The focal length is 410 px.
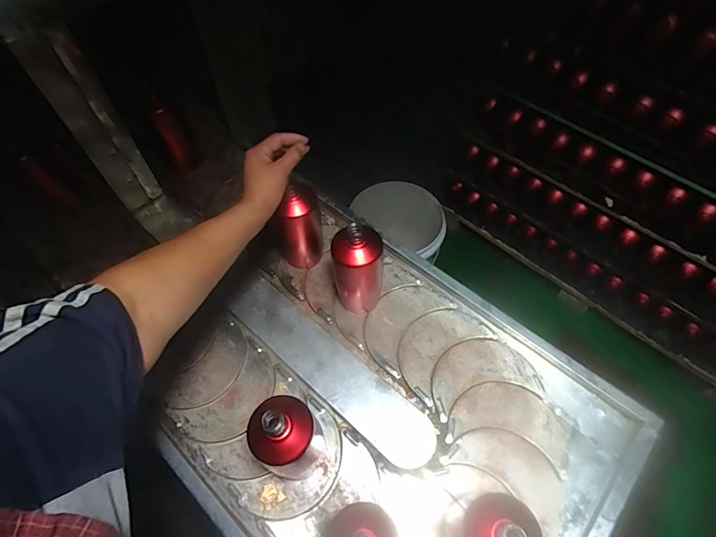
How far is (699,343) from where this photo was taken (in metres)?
1.199

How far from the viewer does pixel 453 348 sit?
2.311 ft

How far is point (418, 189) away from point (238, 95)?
0.612 m

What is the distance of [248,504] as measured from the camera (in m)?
0.579

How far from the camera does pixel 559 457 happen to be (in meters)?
0.604

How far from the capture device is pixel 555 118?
1129mm

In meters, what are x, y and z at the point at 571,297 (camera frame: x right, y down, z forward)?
(0.751, 0.103, 1.436)

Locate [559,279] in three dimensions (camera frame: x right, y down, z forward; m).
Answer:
(0.717, 0.038, 1.450)

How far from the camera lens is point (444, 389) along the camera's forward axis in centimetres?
66.3

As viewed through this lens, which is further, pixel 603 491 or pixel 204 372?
pixel 204 372

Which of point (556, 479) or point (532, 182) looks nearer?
point (556, 479)

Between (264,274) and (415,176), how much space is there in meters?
0.930

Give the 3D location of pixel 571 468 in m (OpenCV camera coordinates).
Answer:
(0.317, 0.297, 0.606)

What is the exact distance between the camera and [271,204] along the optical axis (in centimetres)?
53.6

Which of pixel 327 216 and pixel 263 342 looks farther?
pixel 327 216

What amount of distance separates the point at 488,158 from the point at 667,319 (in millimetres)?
731

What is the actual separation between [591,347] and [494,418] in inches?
40.64

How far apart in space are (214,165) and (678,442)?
1.609m

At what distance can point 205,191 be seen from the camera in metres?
0.928

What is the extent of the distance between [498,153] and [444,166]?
0.205 metres

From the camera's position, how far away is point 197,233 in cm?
46.3

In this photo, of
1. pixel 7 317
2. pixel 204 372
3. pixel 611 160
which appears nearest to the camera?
pixel 7 317

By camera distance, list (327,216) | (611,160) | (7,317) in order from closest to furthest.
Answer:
(7,317) → (327,216) → (611,160)
